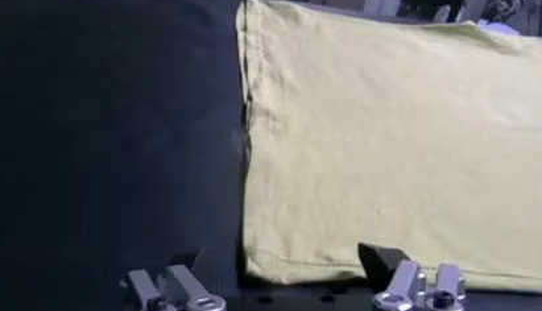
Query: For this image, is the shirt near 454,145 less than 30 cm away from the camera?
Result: No
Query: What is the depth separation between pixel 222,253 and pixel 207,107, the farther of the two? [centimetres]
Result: 12.3 cm
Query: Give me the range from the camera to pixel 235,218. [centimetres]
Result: 26.6 cm
